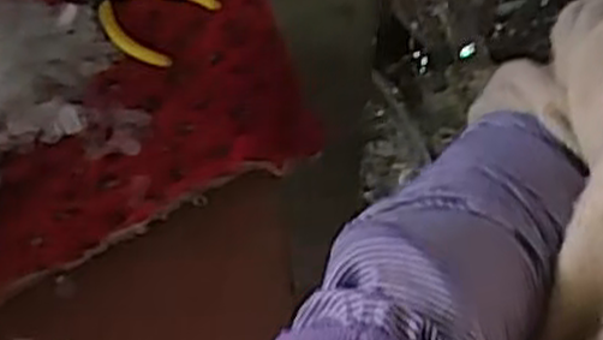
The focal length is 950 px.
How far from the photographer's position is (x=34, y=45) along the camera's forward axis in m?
0.556

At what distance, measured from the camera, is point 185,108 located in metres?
0.535

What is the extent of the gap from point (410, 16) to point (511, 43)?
0.225 m

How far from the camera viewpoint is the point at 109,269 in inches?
18.78

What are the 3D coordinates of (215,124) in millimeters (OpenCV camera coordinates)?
(-47, -25, 524)

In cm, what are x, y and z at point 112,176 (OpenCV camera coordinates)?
(-10.1, 0.3, 50.9)

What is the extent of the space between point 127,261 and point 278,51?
0.569ft

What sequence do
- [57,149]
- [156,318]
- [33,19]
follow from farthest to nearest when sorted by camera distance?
[33,19] > [57,149] > [156,318]

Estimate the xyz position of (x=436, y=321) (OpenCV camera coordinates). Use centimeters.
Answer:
(4.7, 5.3, 33.8)

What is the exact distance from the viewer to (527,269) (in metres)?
0.380

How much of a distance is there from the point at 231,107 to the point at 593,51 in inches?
7.91

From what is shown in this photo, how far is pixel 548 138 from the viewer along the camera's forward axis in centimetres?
44.0

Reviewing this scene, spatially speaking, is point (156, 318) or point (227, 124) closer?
point (156, 318)

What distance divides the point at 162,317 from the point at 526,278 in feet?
0.599

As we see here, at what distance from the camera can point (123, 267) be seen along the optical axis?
47.8 centimetres

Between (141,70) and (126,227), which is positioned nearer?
(126,227)

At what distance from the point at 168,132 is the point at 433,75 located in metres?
0.754

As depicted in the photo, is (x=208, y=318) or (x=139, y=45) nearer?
(x=208, y=318)

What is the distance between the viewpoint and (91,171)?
51.1cm

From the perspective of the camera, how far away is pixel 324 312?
1.158ft

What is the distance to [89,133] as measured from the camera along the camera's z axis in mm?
523

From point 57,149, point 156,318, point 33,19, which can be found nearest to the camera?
point 156,318

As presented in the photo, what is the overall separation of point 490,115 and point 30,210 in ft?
0.767
